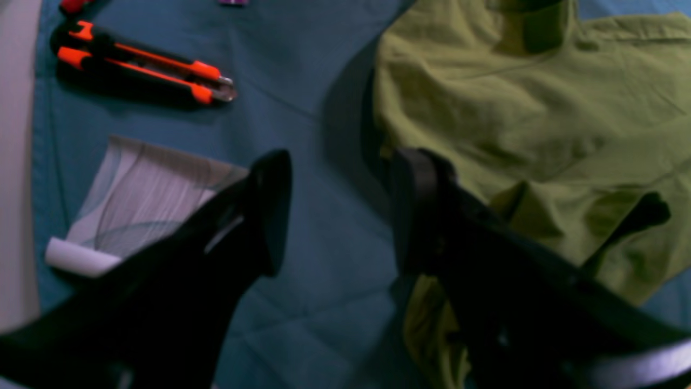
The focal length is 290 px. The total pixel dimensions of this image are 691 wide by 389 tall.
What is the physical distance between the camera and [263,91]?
0.824ft

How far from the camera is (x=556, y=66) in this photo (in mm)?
259

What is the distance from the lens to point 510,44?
265mm

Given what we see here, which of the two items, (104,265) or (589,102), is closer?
(104,265)

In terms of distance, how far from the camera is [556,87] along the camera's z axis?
0.250m

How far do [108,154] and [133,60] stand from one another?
7.9cm

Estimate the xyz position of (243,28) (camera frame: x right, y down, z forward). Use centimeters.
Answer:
(-9.8, -15.2, 26.4)

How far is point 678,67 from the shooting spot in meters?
0.267

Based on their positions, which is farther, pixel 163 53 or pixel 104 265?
pixel 163 53

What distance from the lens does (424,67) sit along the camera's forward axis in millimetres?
233

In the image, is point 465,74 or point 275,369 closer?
point 275,369

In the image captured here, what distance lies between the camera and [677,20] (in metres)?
0.276

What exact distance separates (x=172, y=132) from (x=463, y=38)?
265mm

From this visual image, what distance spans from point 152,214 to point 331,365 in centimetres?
17.6

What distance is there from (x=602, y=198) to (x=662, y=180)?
64 millimetres

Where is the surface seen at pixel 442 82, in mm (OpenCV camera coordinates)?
(73, -92, 235)

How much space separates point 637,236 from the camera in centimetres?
22.2

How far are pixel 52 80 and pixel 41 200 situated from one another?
103 millimetres

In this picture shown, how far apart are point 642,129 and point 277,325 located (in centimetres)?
33.7

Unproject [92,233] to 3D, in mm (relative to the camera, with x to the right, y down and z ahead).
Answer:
(-193, 27, 217)

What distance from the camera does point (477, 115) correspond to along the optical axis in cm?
23.8
